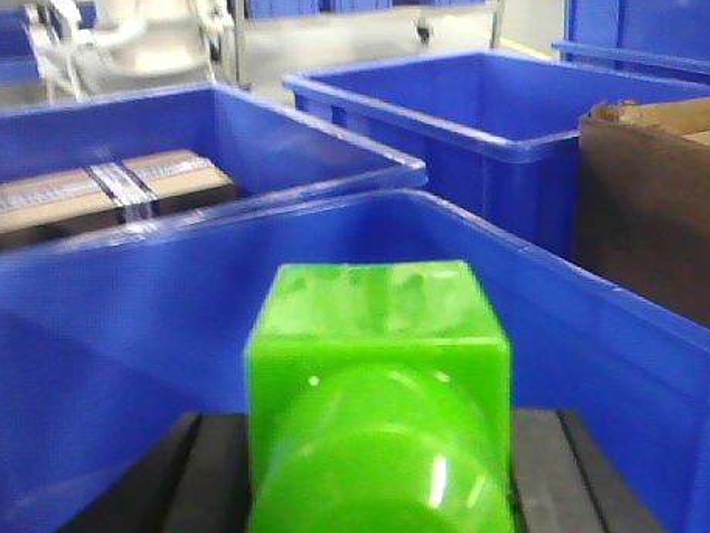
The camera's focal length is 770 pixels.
**What depth would a depth sensor at the camera report for pixel (465, 173)?
Options: 74.6 centimeters | 48.2 centimeters | 31.1 centimeters | 20.1 centimeters**
74.6 centimeters

**How far back from the lens is the blue bin located at (75, 373)?
Options: 68.9 centimeters | 101.0 centimeters | 47.1 centimeters**
47.1 centimeters

**I need the actual distance from the bright green block located at (376, 356) to pixel (570, 61), not the on-screen one.
Options: 180.2 centimeters | 124.9 centimeters**
124.9 centimeters

**I'd like the distance from the camera to the bright green block located at (376, 356).
Options: 9.1 centimeters | 12.8 centimeters**
9.1 centimeters

**Distance of the blue bin located at (75, 373) relative to the wrapped brown package located at (97, 191)?
Options: 22.6 centimeters | 38.4 centimeters**
38.4 centimeters

**How much distance separates the camera from the wrapped brown package located at (97, 191)?
Options: 38.4 centimeters | 81.1 centimeters | 55.8 centimeters | 118.0 centimeters**
81.1 centimeters

